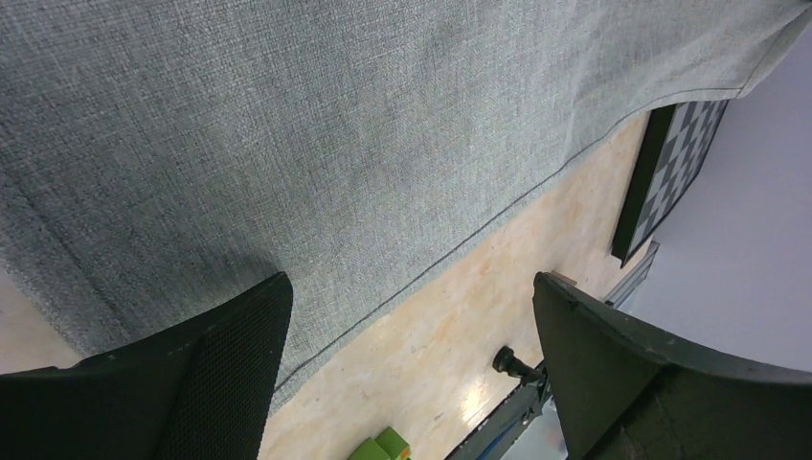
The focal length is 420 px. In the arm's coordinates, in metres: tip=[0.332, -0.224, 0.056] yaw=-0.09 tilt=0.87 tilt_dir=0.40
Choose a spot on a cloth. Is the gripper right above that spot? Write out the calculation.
Cloth: pixel (246, 138)
Spot straight below the gripper: (346, 245)
Gap right in the picture ≈ -0.035 m
Gap up in the picture ≈ 0.054 m
Picture right, in the arm's axes = (cos(yaw), sin(yaw)) = (cos(-0.09), sin(-0.09)) = (0.996, -0.090)
Picture up, in the arm's axes = (-sin(yaw), cos(yaw)) = (0.090, 0.996)
Move = gap right · picture right + gap up · picture up = -0.035 · (0.996, -0.090) + 0.054 · (0.090, 0.996) = (-0.030, 0.057) m
Goal = tip + move = (0.332, -0.224) + (-0.030, 0.057) = (0.302, -0.167) m
Length of the move = √((-0.030)² + 0.057²) = 0.064 m
Lined up (within 0.02 m)? 0.064 ≥ 0.02, so no
